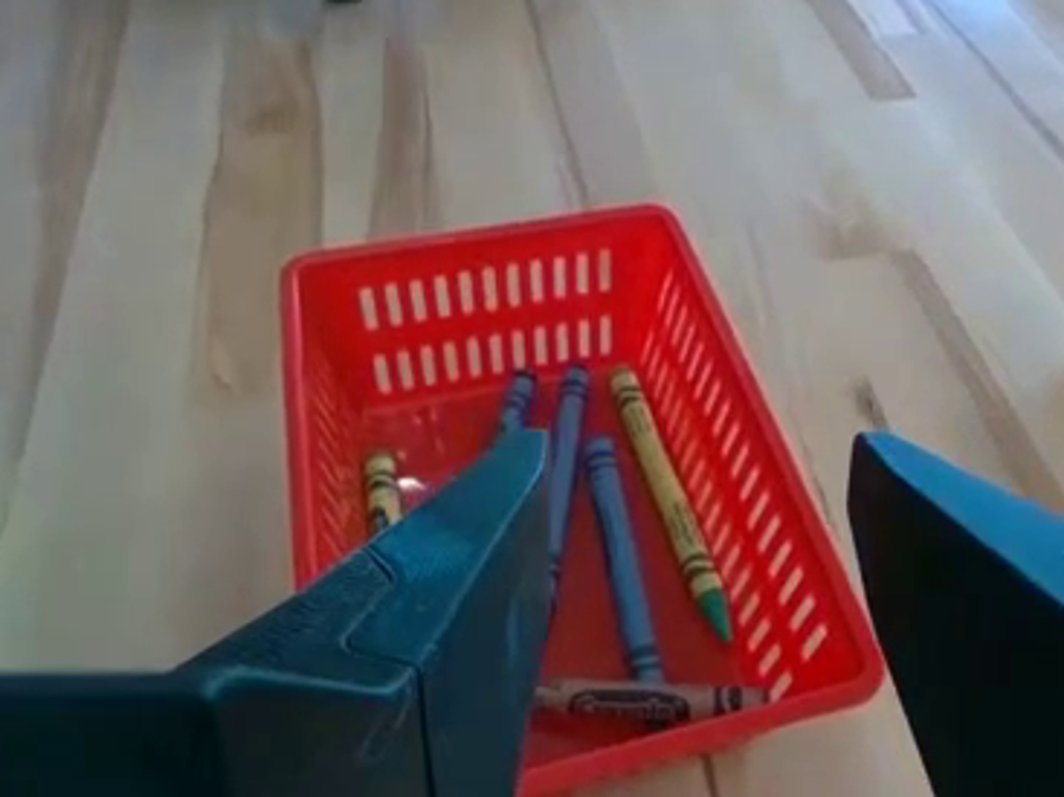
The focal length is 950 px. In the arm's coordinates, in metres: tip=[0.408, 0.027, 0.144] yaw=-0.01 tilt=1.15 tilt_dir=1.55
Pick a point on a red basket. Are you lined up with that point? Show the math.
Red basket: at (424, 314)
Going straight down, the gripper lands: below the image
Error right in the image ~ -0.070 m
Error up in the image ~ 0.135 m
Image right, in the arm's axes = (cos(yaw), sin(yaw)) = (cos(-0.01), sin(-0.01)) = (1.000, -0.010)
Image up, in the arm's axes = (-sin(yaw), cos(yaw)) = (0.010, 1.000)
Move = error right * image right + error up * image up = -0.070 * (1.000, -0.010) + 0.135 * (0.010, 1.000) = (-0.069, 0.136) m
Target = tip + move = (0.408, 0.027) + (-0.069, 0.136) = (0.339, 0.163) m
Length of the move = sqrt((-0.069)**2 + 0.136**2) = 0.153 m
Lined up (within 0.02 m)? 0.153 >= 0.02, so no
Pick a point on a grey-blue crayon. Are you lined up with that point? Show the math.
Grey-blue crayon: at (520, 395)
Going straight down, the gripper lands: below the image
Error right in the image ~ -0.043 m
Error up in the image ~ 0.129 m
Image right, in the arm's axes = (cos(yaw), sin(yaw)) = (cos(-0.01), sin(-0.01)) = (1.000, -0.010)
Image up, in the arm's axes = (-sin(yaw), cos(yaw)) = (0.010, 1.000)
Move = error right * image right + error up * image up = -0.043 * (1.000, -0.010) + 0.129 * (0.010, 1.000) = (-0.042, 0.129) m
Target = tip + move = (0.408, 0.027) + (-0.042, 0.129) = (0.366, 0.156) m
Length of the move = sqrt((-0.042)**2 + 0.129**2) = 0.136 m
Lined up (within 0.02 m)? 0.136 >= 0.02, so no
